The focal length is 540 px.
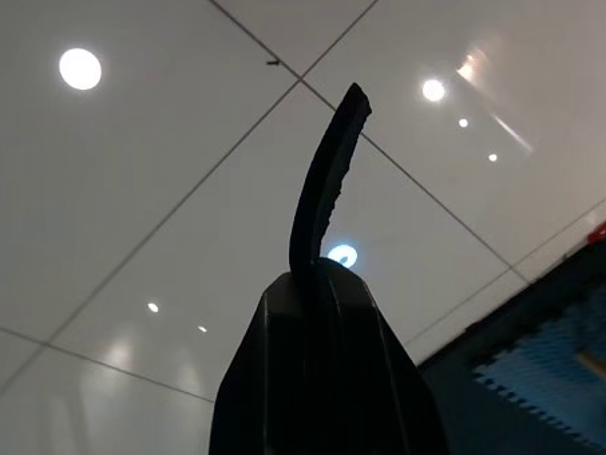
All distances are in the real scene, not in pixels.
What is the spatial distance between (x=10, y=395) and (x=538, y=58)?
106.4cm

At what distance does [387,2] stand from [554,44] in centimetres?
27.2

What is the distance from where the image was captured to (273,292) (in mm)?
90

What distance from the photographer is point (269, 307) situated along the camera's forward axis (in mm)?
87

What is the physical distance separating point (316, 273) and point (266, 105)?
679 mm

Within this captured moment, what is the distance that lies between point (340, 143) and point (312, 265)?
22 millimetres

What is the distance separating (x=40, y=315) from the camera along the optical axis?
0.835 meters

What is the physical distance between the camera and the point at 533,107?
2.838 ft

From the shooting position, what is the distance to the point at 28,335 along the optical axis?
2.840 ft

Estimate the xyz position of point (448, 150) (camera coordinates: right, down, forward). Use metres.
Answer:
(0.230, -0.123, 0.875)

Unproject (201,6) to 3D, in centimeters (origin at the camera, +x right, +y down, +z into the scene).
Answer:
(-12.6, -27.5, 65.3)

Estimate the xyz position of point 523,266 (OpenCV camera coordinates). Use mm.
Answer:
(436, 77, 1114)

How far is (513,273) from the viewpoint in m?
1.116

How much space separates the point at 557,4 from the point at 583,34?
69mm

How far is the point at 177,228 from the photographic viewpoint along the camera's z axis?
83.4 centimetres

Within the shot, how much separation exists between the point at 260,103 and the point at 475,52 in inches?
12.57

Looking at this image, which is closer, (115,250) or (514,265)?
(115,250)

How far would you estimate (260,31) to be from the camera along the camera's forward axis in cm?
68.5

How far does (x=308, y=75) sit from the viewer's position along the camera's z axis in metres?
0.737
